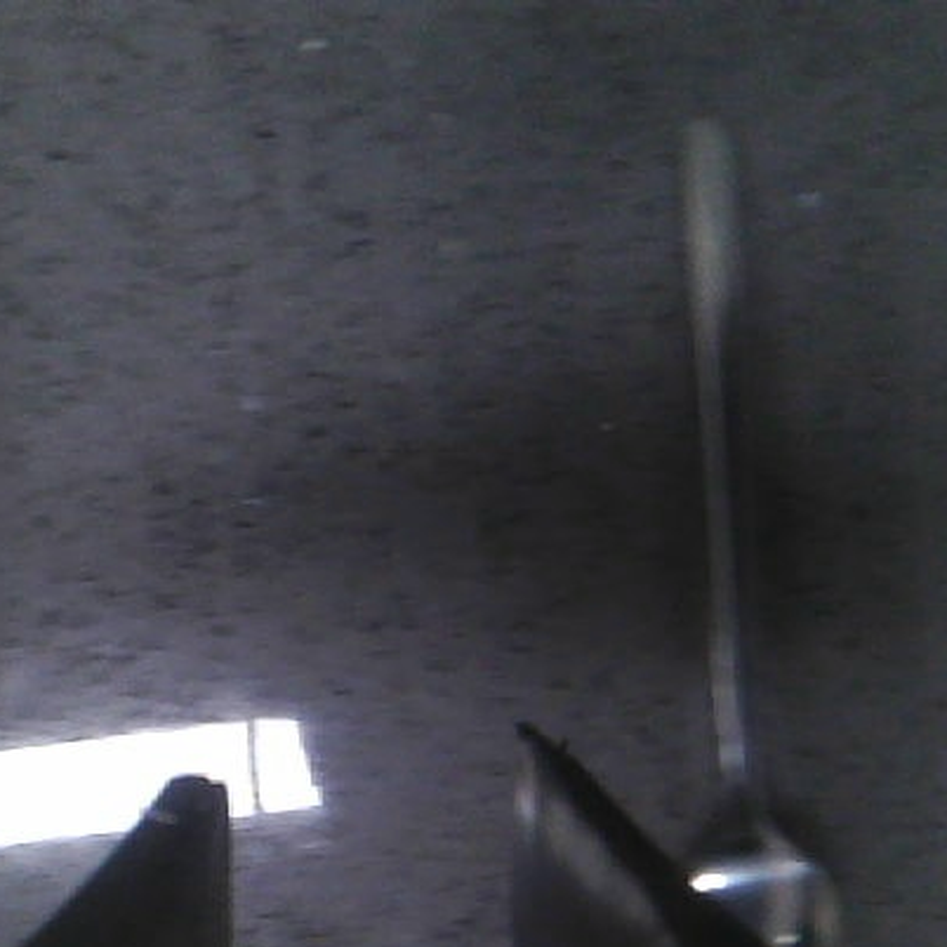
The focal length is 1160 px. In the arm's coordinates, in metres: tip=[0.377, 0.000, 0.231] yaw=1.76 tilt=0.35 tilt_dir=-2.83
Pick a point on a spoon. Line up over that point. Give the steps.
Spoon: at (752, 870)
Where the gripper would land: (407, 688)
Error right in the picture ≈ 0.069 m
Error up in the picture ≈ -0.039 m
Picture right, in the arm's axes = (cos(yaw), sin(yaw)) = (cos(1.76), sin(1.76)) = (-0.188, 0.982)
Picture up, in the arm's axes = (-sin(yaw), cos(yaw)) = (-0.982, -0.188)
Move = error right × picture right + error up × picture up = 0.069 × (-0.188, 0.982) + (-0.039) × (-0.982, -0.188) = (0.025, 0.075) m
New position = tip + move = (0.377, 0.000) + (0.025, 0.075) = (0.402, 0.075) m
Length of the move = √(0.025² + 0.075²) = 0.079 m
Already lined up (within 0.02 m)? 0.079 ≥ 0.02, so no
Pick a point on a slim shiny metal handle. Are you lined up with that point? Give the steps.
Slim shiny metal handle: at (710, 154)
Where the gripper would land: (407, 688)
Error right in the picture ≈ 0.062 m
Error up in the picture ≈ 0.104 m
Picture right, in the arm's axes = (cos(yaw), sin(yaw)) = (cos(1.76), sin(1.76)) = (-0.188, 0.982)
Picture up, in the arm's axes = (-sin(yaw), cos(yaw)) = (-0.982, -0.188)
Move = error right × picture right + error up × picture up = 0.062 × (-0.188, 0.982) + 0.104 × (-0.982, -0.188) = (-0.114, 0.041) m
New position = tip + move = (0.377, 0.000) + (-0.114, 0.041) = (0.263, 0.041) m
Length of the move = √((-0.114)² + 0.041²) = 0.121 m
Lined up (within 0.02 m)? 0.121 ≥ 0.02, so no
